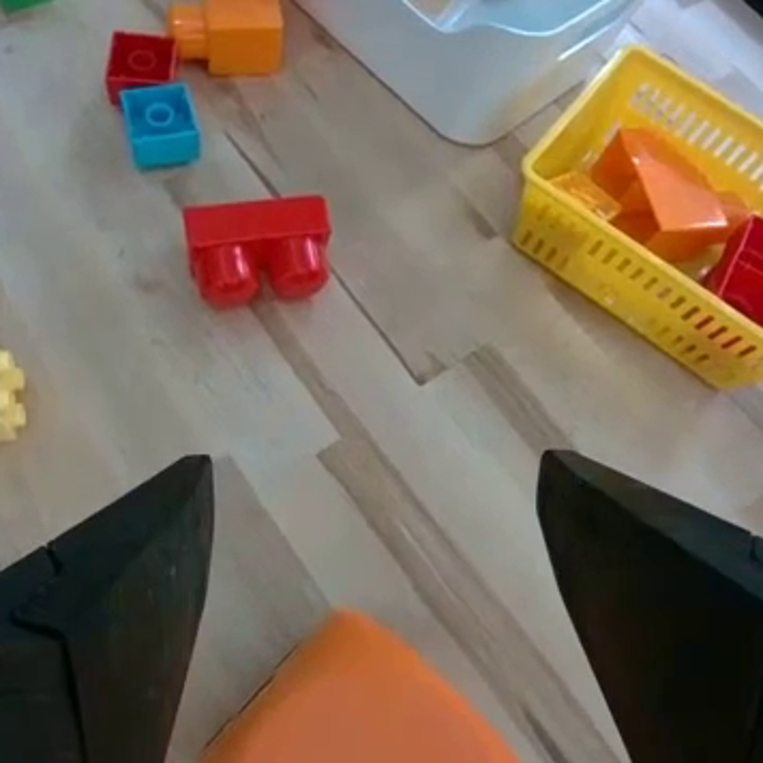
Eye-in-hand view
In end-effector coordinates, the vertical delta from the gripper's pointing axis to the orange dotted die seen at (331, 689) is four inches down.
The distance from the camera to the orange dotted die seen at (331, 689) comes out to seven inches.
